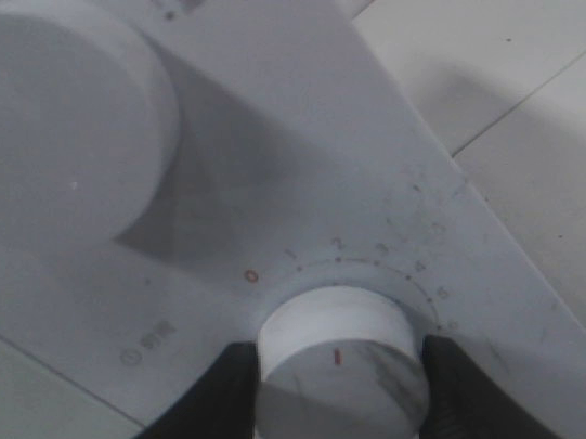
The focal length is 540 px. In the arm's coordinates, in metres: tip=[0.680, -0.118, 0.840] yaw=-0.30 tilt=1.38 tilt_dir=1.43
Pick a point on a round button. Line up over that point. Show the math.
Round button: pixel (82, 107)
Spot straight below the gripper: (335, 380)
Error right in the picture ~ 0.013 m (measured parallel to the ground, though from here the point appears left of the landing spot)
Error up in the picture ~ -0.003 m
Picture right, in the arm's axes = (cos(yaw), sin(yaw)) = (cos(-0.30), sin(-0.30)) = (0.955, -0.296)
Picture up, in the arm's axes = (-sin(yaw), cos(yaw)) = (0.296, 0.955)
Move = error right * picture right + error up * picture up = 0.013 * (0.955, -0.296) + (-0.003) * (0.296, 0.955) = (0.012, -0.007) m
New position = tip + move = (0.680, -0.118) + (0.012, -0.007) = (0.692, -0.125) m
Distance to move = sqrt(0.012**2 + (-0.007)**2) = 0.014 m
Already lined up (within 0.02 m)? 0.014 < 0.02, so yes
